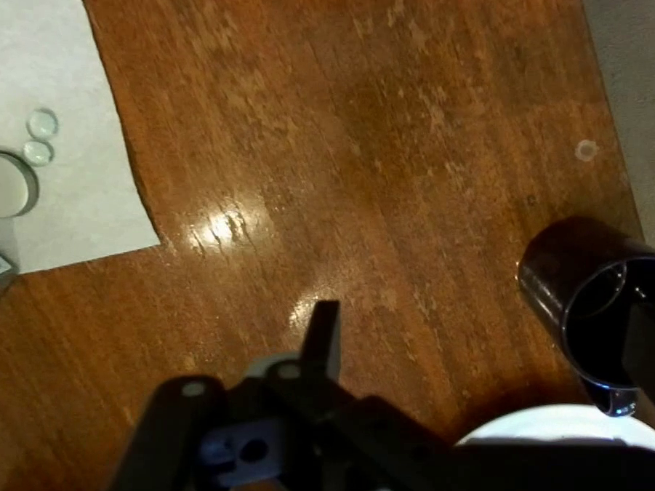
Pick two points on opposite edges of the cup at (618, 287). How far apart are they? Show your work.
True size ≈ 7.4 cm
Opposite edges: (560, 349), (654, 250)
Apparent size = √((654 - 560)² + (349 - 250)²) = 137 px
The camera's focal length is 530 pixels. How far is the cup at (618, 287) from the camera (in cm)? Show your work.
Depth = focal length × true size / apparent size = 530 × 7.4 / 137 = 28.6 cm
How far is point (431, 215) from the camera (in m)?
0.372
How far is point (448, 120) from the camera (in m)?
0.354
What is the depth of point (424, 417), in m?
0.416
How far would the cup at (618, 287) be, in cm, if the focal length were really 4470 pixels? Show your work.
Depth = focal length × true size / apparent size = 4470 × 7.4 / 137 = 241.4 cm
